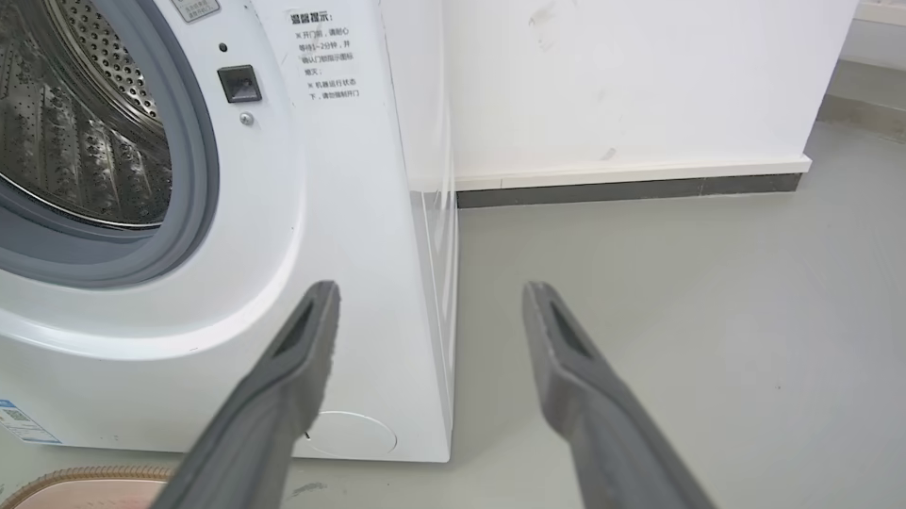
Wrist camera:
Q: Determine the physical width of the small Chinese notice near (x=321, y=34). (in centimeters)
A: roughly 3 centimeters
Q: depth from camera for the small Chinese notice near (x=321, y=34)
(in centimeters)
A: roughly 25 centimeters
